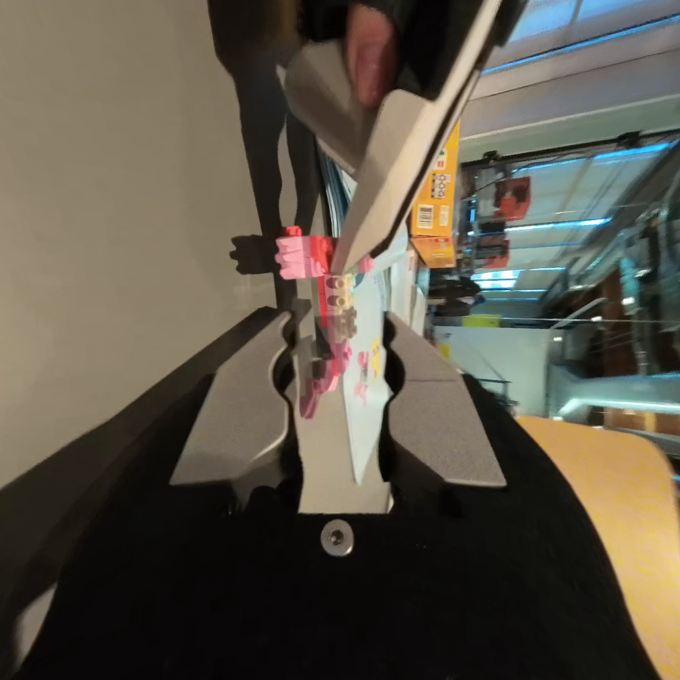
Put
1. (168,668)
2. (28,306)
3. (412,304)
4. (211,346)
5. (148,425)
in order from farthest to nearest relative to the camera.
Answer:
(412,304) > (211,346) > (148,425) > (28,306) > (168,668)

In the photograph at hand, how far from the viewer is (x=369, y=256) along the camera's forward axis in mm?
128

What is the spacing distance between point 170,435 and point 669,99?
13.342 feet

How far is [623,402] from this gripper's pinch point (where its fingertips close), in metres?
5.350

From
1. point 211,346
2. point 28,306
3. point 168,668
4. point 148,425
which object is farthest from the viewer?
point 211,346

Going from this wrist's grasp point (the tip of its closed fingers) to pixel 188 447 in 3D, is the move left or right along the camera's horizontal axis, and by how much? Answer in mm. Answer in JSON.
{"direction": "left", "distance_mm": 37}

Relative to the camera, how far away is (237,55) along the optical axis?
114mm

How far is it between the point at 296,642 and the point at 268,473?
33 millimetres

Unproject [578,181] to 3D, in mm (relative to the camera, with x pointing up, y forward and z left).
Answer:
(2128, 3830, -3203)

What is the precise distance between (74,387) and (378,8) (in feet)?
0.430

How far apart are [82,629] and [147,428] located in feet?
0.180

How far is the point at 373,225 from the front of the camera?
10.9cm

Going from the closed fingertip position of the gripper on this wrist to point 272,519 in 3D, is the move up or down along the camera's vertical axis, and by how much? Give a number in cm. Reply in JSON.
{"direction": "down", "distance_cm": 4.7}

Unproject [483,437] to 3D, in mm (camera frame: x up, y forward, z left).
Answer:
(-25, 72, -36)

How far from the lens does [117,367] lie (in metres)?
0.082

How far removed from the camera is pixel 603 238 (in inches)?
189.07

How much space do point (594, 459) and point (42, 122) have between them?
61.9 cm

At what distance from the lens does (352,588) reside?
44mm

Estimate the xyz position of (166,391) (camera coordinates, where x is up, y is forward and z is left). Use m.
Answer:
(-0.017, 0.096, 0.059)

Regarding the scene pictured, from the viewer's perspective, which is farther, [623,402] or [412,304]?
[623,402]

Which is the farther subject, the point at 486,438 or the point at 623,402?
the point at 623,402

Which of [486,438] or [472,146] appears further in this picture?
[472,146]

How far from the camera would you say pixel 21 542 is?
0.066 meters

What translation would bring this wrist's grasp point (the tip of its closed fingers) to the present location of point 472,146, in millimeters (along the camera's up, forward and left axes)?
(2022, 2853, -1402)

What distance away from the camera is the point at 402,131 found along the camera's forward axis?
88 mm

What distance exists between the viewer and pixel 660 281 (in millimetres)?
2980

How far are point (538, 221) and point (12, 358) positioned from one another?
6.103m
